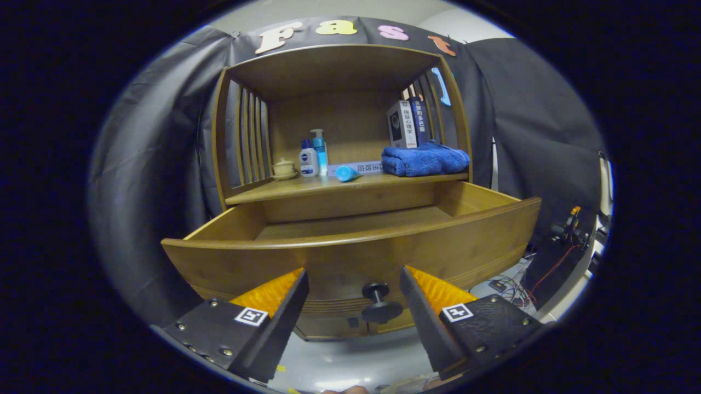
the folded blue towel near x=426, y=160 camera depth: 30.9 centimeters
the countertop near x=307, y=188 depth: 30.7 centimeters
the surface at x=469, y=177 depth estimate: 32.2 centimeters
lens-to-blue pump bottle near x=320, y=150 distance: 54.7 centimeters
proximity winner the surface at x=464, y=197 vs the small cream lidded cup near x=284, y=168: the surface at x=464, y=197
point-to-point distance the folded blue towel near x=426, y=160–the small cream lidded cup near x=284, y=168: 41.9 centimeters
